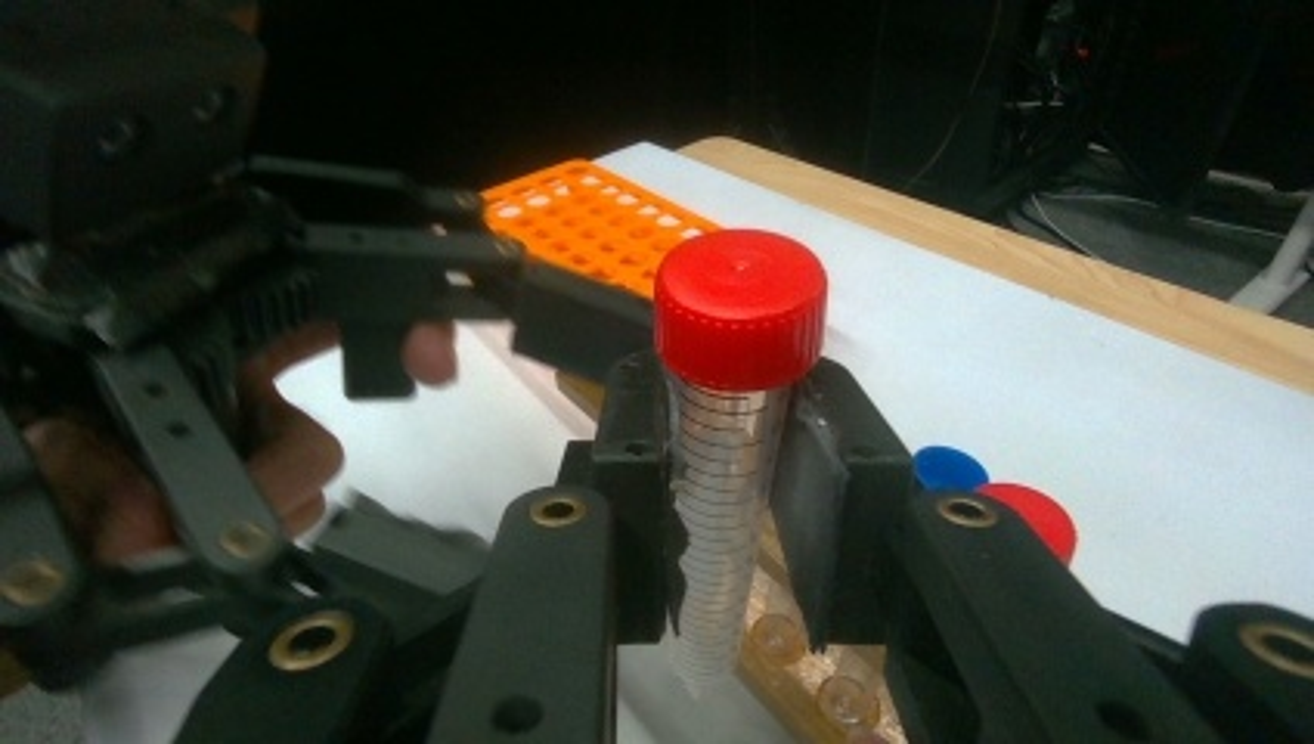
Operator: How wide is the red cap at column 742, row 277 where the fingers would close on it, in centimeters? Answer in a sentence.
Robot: The width across the red cap at column 742, row 277 works out to 1.8 centimetres.
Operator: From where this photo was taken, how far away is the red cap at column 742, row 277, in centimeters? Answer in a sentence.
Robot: The distance between the lens and the red cap at column 742, row 277 is 7.1 centimetres.
